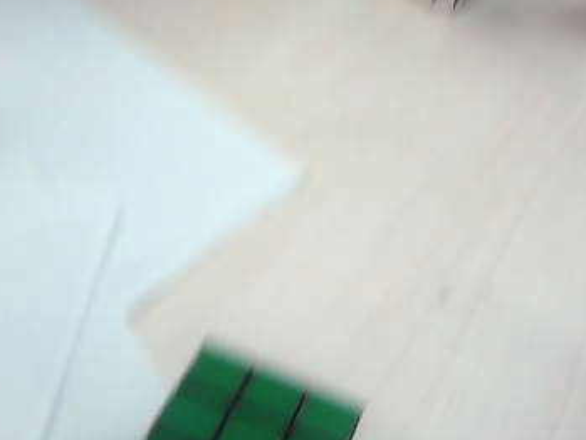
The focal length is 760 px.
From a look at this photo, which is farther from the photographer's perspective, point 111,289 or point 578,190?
point 578,190

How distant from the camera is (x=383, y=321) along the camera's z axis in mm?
342

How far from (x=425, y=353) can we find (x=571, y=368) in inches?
2.71

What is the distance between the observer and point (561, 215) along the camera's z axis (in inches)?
16.36

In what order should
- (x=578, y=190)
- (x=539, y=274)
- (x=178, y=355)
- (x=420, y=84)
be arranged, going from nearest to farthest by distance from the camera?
(x=178, y=355)
(x=539, y=274)
(x=578, y=190)
(x=420, y=84)

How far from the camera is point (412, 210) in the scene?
400 mm

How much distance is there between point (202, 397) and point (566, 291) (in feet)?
0.711

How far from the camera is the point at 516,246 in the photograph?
393mm

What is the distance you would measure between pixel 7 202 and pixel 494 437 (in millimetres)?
241

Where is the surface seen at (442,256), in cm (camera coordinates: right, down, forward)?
(7.5, 1.8, 37.9)

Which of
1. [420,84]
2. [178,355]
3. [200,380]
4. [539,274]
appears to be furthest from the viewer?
[420,84]

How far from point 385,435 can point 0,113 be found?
25.5 cm

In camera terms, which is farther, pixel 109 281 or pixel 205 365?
pixel 109 281

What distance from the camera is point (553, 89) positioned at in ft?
1.656

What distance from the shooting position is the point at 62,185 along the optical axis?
1.218 ft

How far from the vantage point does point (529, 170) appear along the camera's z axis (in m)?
0.440

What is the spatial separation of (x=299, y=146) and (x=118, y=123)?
0.097 m

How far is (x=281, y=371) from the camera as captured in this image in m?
0.314

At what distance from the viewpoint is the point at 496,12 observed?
567 mm

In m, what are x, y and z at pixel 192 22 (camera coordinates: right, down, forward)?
(-0.063, -0.123, 0.493)

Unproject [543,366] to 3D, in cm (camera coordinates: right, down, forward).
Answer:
(11.3, 6.6, 33.8)

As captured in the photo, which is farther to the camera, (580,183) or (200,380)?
(580,183)

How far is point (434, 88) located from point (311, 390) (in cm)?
29.0
